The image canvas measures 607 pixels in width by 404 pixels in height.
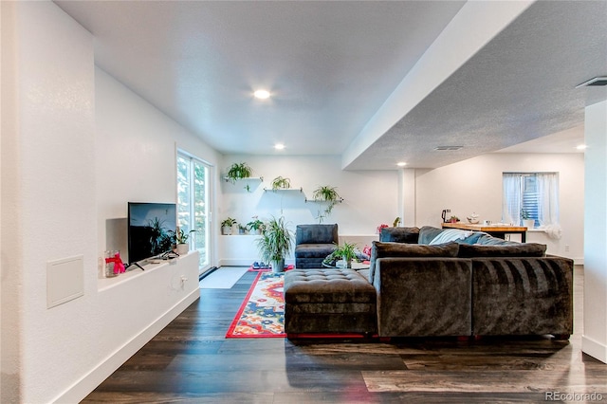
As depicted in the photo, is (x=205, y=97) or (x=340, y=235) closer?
(x=205, y=97)

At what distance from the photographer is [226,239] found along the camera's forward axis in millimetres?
6098

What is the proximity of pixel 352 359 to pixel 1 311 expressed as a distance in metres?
2.22

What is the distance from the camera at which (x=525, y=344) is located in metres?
2.59

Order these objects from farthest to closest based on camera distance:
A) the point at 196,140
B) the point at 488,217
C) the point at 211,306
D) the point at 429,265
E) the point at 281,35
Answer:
the point at 488,217 > the point at 196,140 > the point at 211,306 > the point at 429,265 > the point at 281,35

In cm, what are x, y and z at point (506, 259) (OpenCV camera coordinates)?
(189, 53, 269)

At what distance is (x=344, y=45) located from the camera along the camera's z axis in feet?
6.47

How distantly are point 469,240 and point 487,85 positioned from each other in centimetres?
229

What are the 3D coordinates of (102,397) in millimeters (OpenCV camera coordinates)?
(-1288, 1258, 1860)

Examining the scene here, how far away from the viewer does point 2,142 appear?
1.46 meters

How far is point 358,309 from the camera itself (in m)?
2.68

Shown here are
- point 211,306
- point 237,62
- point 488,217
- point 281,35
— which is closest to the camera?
point 281,35

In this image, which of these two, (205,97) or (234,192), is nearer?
(205,97)

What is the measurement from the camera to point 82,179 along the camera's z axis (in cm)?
185

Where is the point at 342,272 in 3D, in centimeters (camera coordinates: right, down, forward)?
(46, 82, 336)

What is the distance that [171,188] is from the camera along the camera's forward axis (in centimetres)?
367

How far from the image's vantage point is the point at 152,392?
6.30 ft

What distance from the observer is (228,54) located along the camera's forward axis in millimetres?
2092

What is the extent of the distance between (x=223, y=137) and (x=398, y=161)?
10.2 ft

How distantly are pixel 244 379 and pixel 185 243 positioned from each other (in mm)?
2046

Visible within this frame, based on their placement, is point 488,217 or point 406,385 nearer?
point 406,385

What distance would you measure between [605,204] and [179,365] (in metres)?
3.59

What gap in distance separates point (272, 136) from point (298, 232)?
7.15 ft
